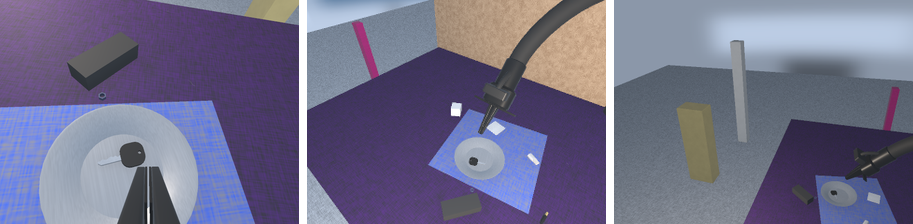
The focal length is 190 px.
what is distance between the key seen at 127,156 and the block seen at 103,60
Answer in mm. Reply in plain English. The key seen at 127,156 and the block seen at 103,60 sit about 135 mm from each other.
what is distance between the nut seen at 101,94 and the plate seen at 109,184
Answer in mm. Reply in plain English. The nut seen at 101,94 and the plate seen at 109,184 sit about 120 mm from each other.
what is distance between the point at 28,198 and the point at 211,84
Answer in mm. Reply in plain English. The point at 28,198 and the point at 211,84 sit about 275 mm from each other.
what is distance between the point at 288,175 and the point at 165,106
Answer in mm. Reply in plain English. The point at 288,175 and the point at 165,106 sit about 173 mm from each other.
